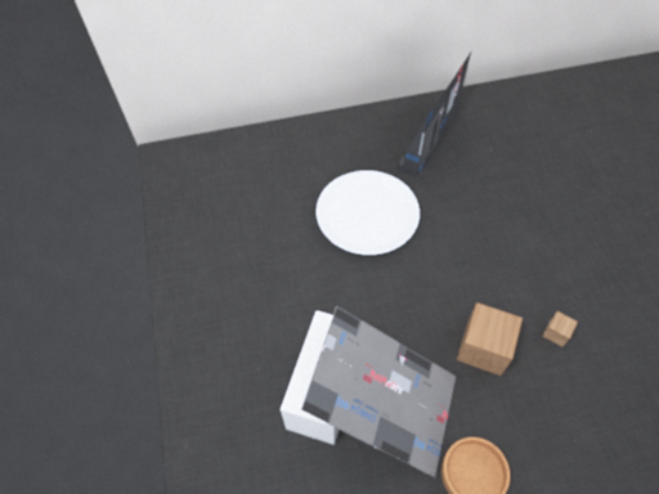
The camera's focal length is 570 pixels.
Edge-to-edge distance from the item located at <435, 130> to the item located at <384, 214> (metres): 0.024
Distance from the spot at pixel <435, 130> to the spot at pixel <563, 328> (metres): 0.323
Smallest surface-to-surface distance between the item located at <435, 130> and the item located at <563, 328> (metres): 0.274
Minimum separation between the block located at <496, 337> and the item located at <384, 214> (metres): 0.132
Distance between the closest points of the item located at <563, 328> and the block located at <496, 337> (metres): 0.040
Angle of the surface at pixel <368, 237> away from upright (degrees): 90
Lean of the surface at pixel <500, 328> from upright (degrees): 90
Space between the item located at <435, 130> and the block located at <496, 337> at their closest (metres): 0.236
